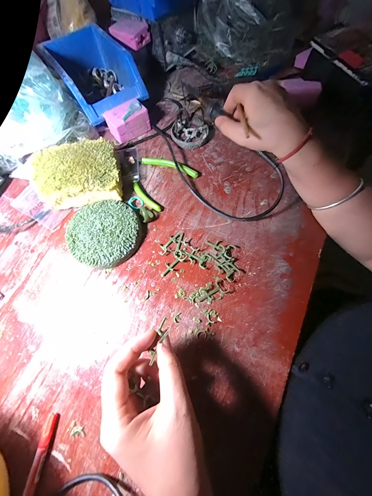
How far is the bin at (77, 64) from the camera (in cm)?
38.4
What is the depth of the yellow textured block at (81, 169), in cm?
31.5
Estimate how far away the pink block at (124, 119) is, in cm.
36.5
